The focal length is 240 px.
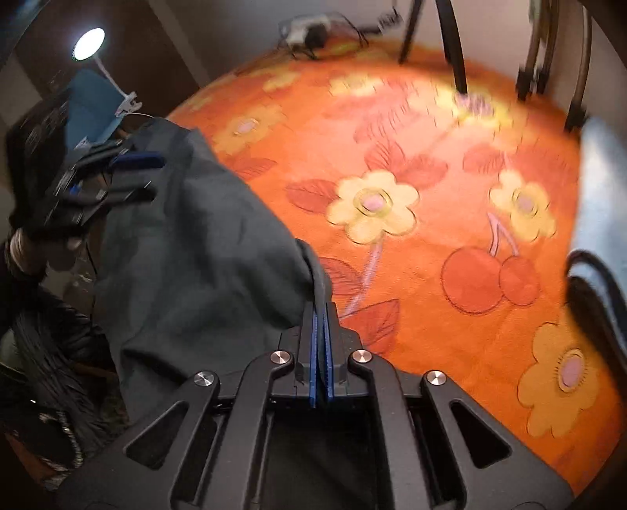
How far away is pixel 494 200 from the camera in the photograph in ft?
0.481

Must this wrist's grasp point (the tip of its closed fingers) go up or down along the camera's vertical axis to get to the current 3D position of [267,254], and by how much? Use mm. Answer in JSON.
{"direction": "up", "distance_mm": 34}

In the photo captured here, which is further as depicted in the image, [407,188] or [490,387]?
[407,188]

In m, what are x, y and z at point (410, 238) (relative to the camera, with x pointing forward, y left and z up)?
(0.152, -0.063, 0.008)

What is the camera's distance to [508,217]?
0.138 meters

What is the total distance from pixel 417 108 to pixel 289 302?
0.232 m

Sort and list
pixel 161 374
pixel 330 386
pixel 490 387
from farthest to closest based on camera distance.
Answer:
pixel 161 374
pixel 490 387
pixel 330 386

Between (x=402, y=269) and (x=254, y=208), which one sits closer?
(x=402, y=269)

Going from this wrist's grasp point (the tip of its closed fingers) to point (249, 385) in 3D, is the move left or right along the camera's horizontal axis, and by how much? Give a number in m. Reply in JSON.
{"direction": "left", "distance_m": 0.021}

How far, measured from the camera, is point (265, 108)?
277 mm

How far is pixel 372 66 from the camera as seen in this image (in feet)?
0.914

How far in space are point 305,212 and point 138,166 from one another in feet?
0.541

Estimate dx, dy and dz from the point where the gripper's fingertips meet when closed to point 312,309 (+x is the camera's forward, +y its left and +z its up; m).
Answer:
(-0.019, 0.002, 0.009)

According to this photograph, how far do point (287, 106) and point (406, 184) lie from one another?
19.2cm

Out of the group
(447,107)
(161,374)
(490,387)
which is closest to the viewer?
(490,387)

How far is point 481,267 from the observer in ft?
0.427

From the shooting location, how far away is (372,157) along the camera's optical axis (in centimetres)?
19.1

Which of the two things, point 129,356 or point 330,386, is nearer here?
point 330,386

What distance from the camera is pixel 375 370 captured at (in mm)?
68

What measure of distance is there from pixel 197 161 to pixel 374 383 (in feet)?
0.817

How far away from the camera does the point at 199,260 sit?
15.7 centimetres

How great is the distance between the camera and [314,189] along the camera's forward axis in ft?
0.624

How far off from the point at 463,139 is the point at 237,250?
216 millimetres

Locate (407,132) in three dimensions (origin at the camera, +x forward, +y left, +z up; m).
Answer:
(0.197, -0.087, 0.111)

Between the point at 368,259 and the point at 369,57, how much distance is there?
0.363 meters

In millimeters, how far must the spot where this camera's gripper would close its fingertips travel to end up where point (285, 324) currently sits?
18

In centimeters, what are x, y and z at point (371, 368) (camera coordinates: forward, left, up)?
(6.9, -1.8, -3.8)
